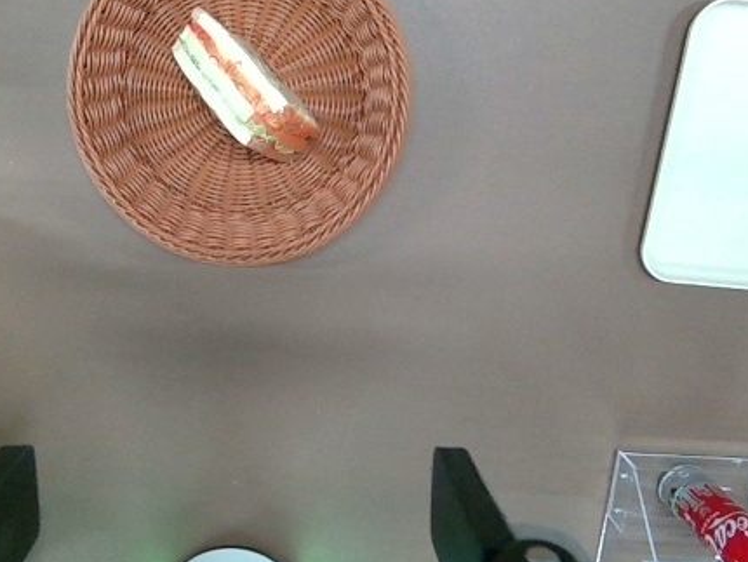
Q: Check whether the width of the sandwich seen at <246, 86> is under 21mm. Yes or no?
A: no
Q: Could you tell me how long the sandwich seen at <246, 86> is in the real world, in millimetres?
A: Somewhere around 146mm.
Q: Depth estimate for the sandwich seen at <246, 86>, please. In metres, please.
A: Maybe 0.518m.
